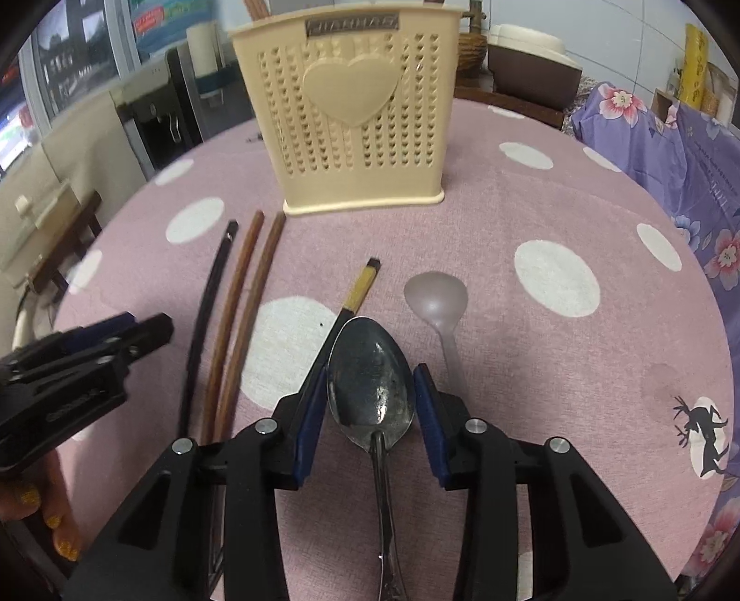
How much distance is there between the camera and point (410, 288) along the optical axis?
17.0cm

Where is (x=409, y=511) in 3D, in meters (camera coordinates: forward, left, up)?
(0.100, -0.017, -0.092)

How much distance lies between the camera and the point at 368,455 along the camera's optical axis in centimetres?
11.7

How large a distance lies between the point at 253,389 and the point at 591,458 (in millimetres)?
184

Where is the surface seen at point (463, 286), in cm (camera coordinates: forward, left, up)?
(16.8, -5.7, 0.8)

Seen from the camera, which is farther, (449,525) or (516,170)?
(516,170)

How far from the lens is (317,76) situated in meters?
0.132

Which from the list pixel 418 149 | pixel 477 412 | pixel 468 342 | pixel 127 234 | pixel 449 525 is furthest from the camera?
pixel 127 234

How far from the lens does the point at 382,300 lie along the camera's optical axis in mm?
167

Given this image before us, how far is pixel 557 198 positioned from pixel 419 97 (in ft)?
0.560

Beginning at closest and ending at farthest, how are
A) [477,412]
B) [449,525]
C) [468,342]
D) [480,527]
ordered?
[480,527]
[449,525]
[477,412]
[468,342]

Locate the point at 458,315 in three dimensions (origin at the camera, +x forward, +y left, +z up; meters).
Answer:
(0.157, -0.050, -0.009)

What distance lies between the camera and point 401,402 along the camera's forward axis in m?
0.112

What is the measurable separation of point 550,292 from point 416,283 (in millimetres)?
90

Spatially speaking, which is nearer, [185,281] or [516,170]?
[185,281]

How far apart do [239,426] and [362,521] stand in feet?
0.250

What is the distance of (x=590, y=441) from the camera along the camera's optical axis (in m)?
0.104

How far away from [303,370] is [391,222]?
0.125m

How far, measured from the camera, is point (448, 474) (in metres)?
0.064

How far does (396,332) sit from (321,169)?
0.426 feet

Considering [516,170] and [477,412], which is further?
[516,170]

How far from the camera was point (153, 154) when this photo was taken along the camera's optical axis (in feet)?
2.340

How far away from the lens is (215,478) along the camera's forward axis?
0.062m
